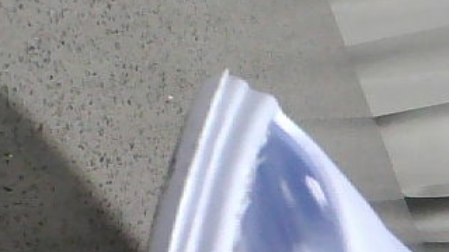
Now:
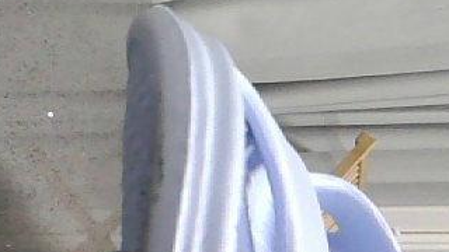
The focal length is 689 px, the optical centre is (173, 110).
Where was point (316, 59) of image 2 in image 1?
out of view
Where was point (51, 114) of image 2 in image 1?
hidden
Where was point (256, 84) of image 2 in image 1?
out of view
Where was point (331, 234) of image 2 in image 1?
out of view
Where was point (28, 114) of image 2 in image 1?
hidden
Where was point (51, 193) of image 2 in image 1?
out of view
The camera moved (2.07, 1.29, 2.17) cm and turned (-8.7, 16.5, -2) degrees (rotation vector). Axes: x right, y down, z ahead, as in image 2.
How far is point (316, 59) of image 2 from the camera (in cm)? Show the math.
Same point in image 1: out of view, so can't triangulate
Estimated depth: about 91.3 cm
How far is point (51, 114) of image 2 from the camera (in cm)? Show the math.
Same point in image 1: hidden, so can't triangulate
Estimated depth: about 48.2 cm
